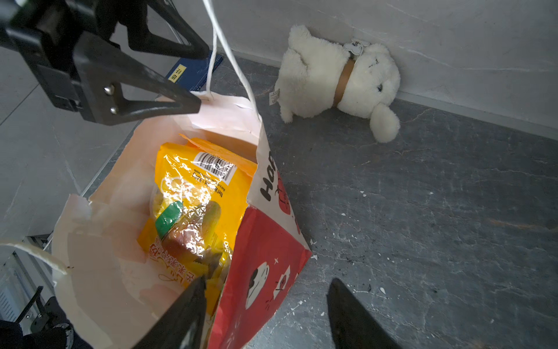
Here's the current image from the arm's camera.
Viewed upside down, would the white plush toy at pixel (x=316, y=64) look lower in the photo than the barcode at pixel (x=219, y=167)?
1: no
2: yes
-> 2
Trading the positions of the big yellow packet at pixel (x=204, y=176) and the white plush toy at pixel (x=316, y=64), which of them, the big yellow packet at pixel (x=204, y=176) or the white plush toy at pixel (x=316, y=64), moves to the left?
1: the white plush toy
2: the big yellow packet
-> 1
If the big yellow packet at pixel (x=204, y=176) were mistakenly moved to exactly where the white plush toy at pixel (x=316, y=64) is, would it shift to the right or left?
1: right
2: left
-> 1
